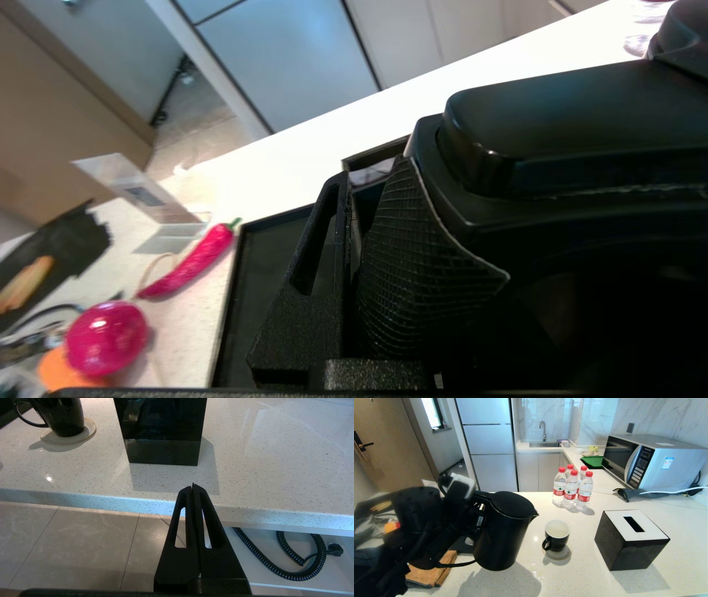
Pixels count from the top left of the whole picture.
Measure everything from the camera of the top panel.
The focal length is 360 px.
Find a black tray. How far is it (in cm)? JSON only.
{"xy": [249, 277], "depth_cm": 43.9}
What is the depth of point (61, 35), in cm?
269.9
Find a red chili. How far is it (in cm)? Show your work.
Position in the image: (191, 259)
Endpoints: (152, 297), (237, 223)
Span in the image = sqrt((237 - 152)^2 + (297 - 223)^2) = 113 px
True span ≈ 15.1 cm
Depth = focal length * true span / span in the image = 360 * 15.1 / 113 = 48.1 cm
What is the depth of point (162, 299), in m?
0.482
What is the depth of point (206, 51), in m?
1.603
